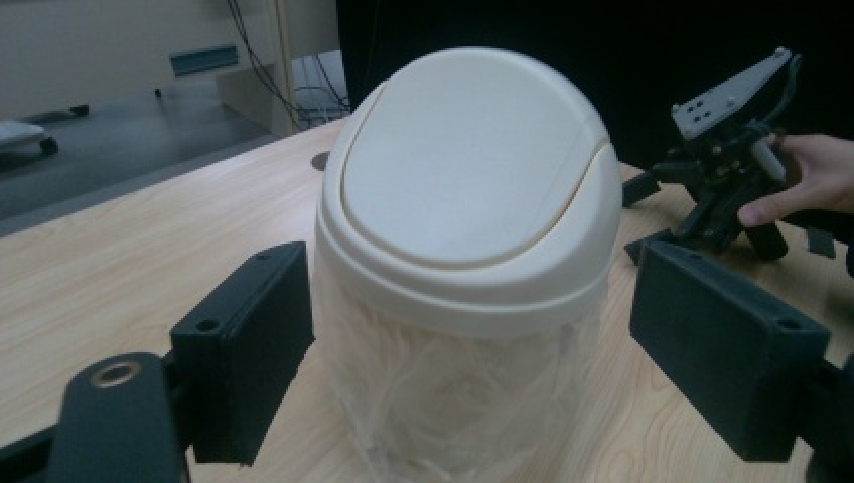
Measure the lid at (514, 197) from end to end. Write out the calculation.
Actual size ≈ 11.5 cm
Endpoints: (329, 164), (616, 216)
Size in the image = √((616 − 329)² + (216 − 164)²) = 292 px
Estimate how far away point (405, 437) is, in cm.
20.3
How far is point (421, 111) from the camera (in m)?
0.175
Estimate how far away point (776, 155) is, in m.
0.335
